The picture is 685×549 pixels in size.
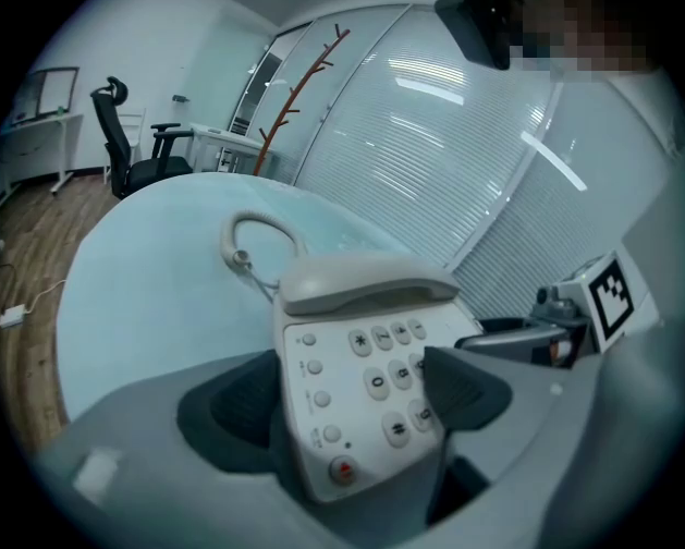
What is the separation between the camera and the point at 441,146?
55.8 centimetres

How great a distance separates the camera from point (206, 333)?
89mm

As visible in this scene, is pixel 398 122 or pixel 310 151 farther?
pixel 310 151

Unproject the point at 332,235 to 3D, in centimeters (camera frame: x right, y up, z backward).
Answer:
(-2.1, 8.2, -34.2)

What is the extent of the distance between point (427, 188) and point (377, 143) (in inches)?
14.20

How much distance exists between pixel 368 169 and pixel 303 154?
0.51 metres

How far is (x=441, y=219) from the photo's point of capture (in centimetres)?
64.9

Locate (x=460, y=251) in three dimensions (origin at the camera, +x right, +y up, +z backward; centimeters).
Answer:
(52.1, 10.3, -63.4)

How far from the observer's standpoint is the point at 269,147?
1.10m

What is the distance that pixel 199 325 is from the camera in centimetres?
9.0

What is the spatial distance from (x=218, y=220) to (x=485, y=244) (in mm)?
874

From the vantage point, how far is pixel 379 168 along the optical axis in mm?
735

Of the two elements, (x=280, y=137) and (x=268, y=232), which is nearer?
(x=268, y=232)

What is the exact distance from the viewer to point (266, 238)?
8.21 inches

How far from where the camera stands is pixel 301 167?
0.97 metres

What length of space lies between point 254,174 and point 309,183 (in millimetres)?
354

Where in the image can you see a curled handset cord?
(228, 239)

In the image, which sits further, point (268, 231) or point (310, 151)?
point (310, 151)
